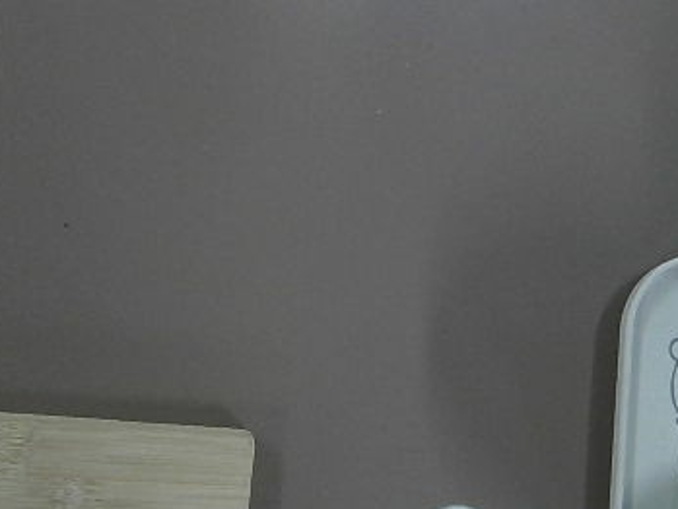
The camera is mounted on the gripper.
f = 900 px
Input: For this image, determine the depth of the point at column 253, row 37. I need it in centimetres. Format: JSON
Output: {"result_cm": 35.7}
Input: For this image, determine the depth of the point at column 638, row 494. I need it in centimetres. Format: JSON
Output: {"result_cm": 38.1}
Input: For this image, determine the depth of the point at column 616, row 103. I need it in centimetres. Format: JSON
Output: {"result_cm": 39.2}
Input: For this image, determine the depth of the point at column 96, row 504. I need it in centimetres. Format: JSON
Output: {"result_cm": 31.8}
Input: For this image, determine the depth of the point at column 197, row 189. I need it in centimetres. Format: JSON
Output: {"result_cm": 34.8}
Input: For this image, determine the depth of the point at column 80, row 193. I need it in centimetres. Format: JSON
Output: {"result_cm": 33.9}
